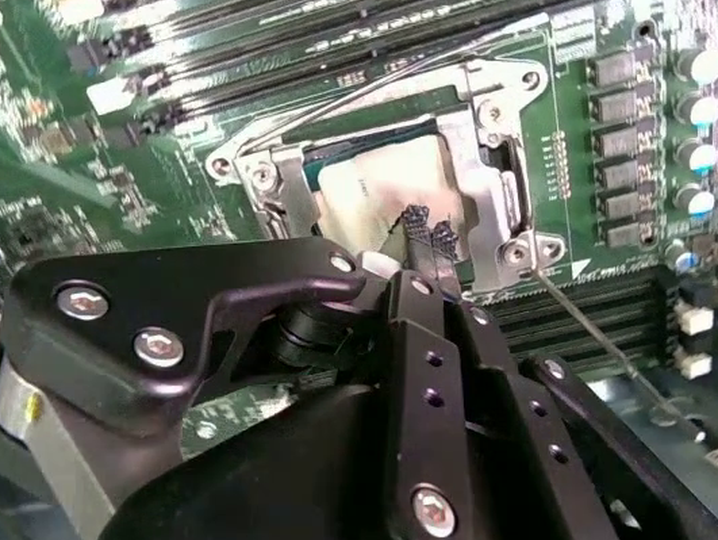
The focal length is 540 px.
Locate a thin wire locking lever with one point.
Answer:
[607,344]

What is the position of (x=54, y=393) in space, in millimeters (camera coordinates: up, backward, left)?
(-16, -70, 40)

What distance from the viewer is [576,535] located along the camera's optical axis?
0.07 metres

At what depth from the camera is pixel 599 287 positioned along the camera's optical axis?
7.13 inches

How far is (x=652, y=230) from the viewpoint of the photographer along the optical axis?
0.17m

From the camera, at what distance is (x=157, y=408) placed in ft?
0.22

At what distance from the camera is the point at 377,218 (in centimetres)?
16.4

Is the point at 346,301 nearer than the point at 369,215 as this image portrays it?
Yes

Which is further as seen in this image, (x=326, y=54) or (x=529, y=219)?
(x=529, y=219)

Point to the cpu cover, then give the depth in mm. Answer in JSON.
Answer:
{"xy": [492, 167], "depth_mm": 163}

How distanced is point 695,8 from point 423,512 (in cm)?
15.1

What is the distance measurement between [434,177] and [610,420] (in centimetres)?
8.1

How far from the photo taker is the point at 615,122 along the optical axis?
6.06 inches

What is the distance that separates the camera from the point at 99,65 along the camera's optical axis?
137 millimetres

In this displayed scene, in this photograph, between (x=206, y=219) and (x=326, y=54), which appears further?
(x=206, y=219)

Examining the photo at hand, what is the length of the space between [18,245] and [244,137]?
89 millimetres

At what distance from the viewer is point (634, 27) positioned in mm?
144

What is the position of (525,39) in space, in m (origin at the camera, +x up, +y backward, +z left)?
(0.063, -0.146, -0.045)
